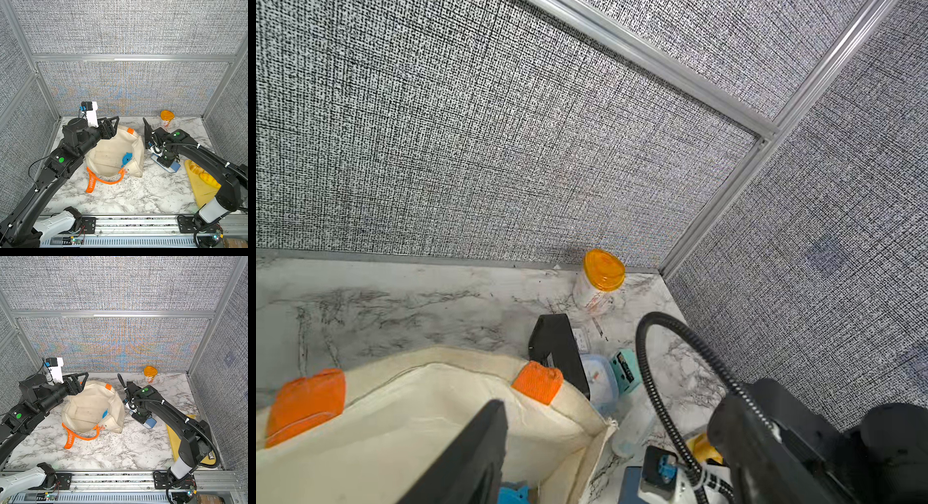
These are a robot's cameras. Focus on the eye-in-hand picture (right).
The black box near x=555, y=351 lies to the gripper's left.
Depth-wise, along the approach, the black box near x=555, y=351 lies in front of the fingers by 299 millimeters.
